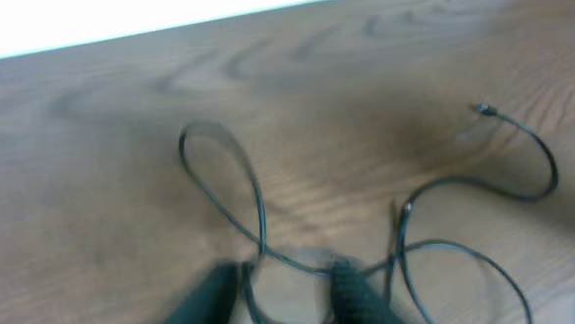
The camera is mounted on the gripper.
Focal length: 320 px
I want the one farther from the camera, the spot at (269, 198) or the spot at (277, 310).
=> The spot at (269, 198)
Depth to the spot at (143, 59), please.
=> Approximately 41 cm
Find the distance between the spot at (277, 310) and the spot at (258, 61).
=> Approximately 31 cm
Determine the distance from the spot at (143, 59) to the spot at (269, 198).
=> Approximately 24 cm
What's the depth to the spot at (258, 61)?
=> Approximately 44 cm
